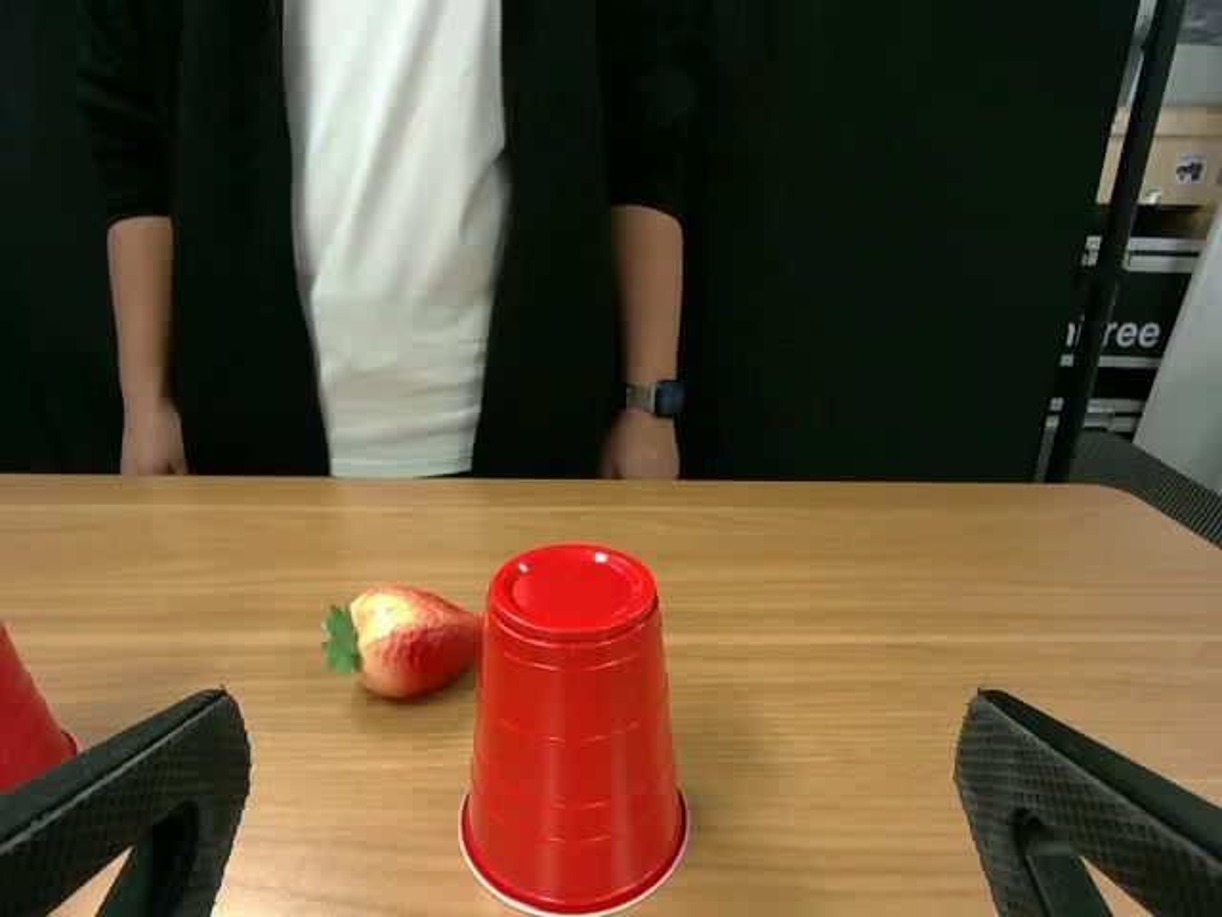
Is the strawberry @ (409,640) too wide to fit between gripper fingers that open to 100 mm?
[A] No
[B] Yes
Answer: [A] No
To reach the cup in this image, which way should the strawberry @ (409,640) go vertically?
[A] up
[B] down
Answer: [B] down
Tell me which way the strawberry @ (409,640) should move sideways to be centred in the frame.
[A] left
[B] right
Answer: [B] right
